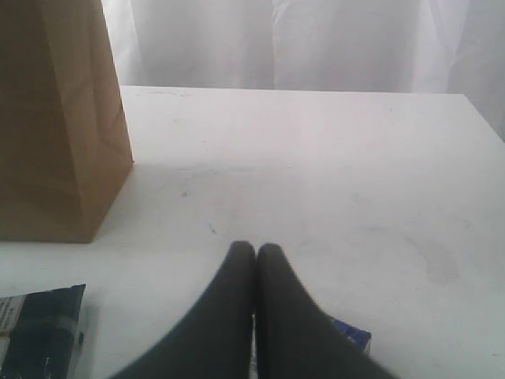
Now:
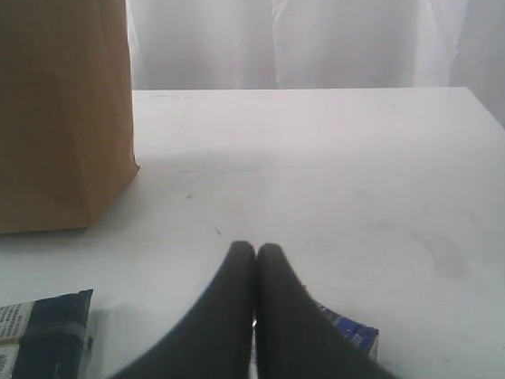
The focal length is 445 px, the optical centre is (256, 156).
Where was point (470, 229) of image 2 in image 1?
[464, 235]
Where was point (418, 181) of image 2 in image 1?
[414, 186]
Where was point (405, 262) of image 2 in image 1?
[399, 266]
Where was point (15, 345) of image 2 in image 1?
[6, 339]
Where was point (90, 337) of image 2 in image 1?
[81, 332]
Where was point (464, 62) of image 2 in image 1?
[462, 70]
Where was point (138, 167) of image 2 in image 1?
[134, 162]
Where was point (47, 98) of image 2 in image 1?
[46, 90]
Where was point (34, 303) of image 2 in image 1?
[26, 296]
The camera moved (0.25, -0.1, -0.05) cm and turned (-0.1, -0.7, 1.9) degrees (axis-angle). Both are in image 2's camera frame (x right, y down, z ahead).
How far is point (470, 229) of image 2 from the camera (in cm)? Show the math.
In image 1: (464, 235)
Lens distortion: small
Corrected for the turn = (464, 235) rotated by (0.1, 0.7, -1.9) degrees = (473, 228)
Shift in x = 473 - 470 = 3 px, too small to triangulate
Depth by eye ≈ 39.7 cm
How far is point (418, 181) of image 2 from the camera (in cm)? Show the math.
In image 1: (414, 186)
Lens distortion: small
Corrected for the turn = (414, 186) rotated by (0.1, 0.7, -1.9) degrees = (421, 180)
Shift in x = 421 - 418 = 3 px, too small to triangulate
Depth by eye ≈ 46.8 cm
